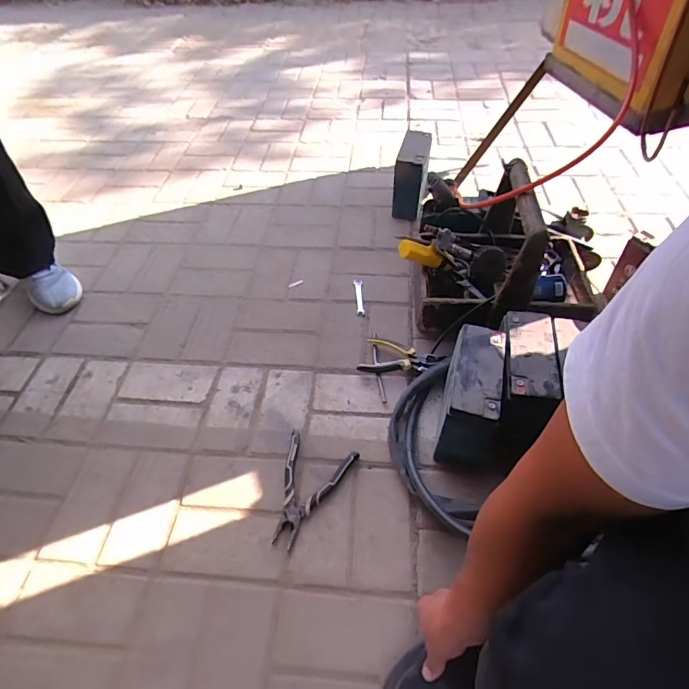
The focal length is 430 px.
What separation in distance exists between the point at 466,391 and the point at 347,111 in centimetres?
132.0

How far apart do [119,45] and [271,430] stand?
2.436m

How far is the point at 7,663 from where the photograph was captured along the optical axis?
1.948ft

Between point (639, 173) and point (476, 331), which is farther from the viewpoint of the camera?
point (639, 173)

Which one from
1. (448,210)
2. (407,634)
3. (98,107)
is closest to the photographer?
(407,634)

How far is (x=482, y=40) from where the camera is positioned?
6.551 ft

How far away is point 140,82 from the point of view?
183.5 centimetres

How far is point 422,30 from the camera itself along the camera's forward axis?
2100mm

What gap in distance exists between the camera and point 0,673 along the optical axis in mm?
586

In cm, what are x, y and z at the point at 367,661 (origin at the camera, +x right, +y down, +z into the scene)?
(3.2, 42.8, 58.3)

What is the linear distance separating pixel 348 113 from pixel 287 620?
155.9cm

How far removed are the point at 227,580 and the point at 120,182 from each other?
1.232 meters

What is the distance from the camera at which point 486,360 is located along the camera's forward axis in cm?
68.3

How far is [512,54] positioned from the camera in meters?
1.800

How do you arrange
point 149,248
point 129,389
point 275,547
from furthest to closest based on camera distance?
point 149,248
point 129,389
point 275,547

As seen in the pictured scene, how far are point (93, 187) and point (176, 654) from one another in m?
1.319

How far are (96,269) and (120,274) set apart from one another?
64 mm

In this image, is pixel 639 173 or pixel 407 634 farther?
pixel 639 173

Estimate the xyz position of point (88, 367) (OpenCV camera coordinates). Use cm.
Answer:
(-54.2, 4.9, 91.0)

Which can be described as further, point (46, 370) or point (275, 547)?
point (46, 370)

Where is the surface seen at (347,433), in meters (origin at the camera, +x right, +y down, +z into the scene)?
(0.006, 0.164, 0.799)

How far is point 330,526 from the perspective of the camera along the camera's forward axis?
690 mm

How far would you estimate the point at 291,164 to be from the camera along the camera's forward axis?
1394 millimetres
